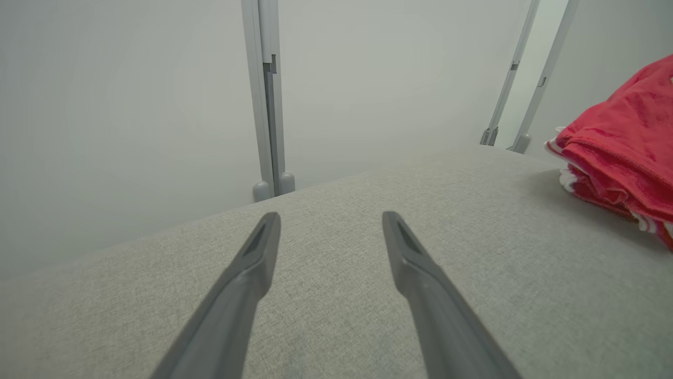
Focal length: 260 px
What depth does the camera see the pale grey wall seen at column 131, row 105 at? About 0.404 meters.
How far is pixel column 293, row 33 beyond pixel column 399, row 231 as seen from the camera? About 0.414 meters.
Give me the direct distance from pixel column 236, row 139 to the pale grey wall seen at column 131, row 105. About 0.180 meters.
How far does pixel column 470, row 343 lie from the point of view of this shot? About 0.056 meters.
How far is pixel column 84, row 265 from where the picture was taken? About 0.219 meters.
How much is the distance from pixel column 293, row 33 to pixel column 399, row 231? About 0.551 meters.
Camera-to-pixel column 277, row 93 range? About 0.549 meters.
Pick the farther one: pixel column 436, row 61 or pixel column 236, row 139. Pixel column 436, row 61.
